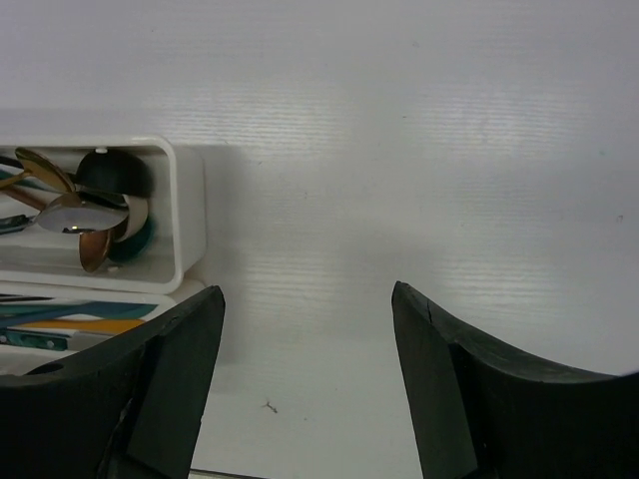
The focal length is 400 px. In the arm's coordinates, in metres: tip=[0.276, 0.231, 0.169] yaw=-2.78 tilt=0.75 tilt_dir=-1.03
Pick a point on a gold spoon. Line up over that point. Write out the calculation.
Gold spoon: pixel (36, 165)
Spot straight below the gripper: (346, 240)
Gap right in the picture ≈ -0.196 m
Gap up in the picture ≈ 0.056 m
Picture right, in the arm's axes = (cos(yaw), sin(yaw)) = (cos(-2.78), sin(-2.78)) = (-0.935, -0.354)
Picture up, in the arm's axes = (-sin(yaw), cos(yaw)) = (0.354, -0.935)
Move = gap right × picture right + gap up × picture up = -0.196 × (-0.935, -0.354) + 0.056 × (0.354, -0.935) = (0.203, 0.017) m
Goal = tip + move = (0.276, 0.231) + (0.203, 0.017) = (0.479, 0.248) m
Length of the move = √(0.203² + 0.017²) = 0.204 m
Lined up to begin with (within 0.02 m)? 0.204 ≥ 0.02, so no
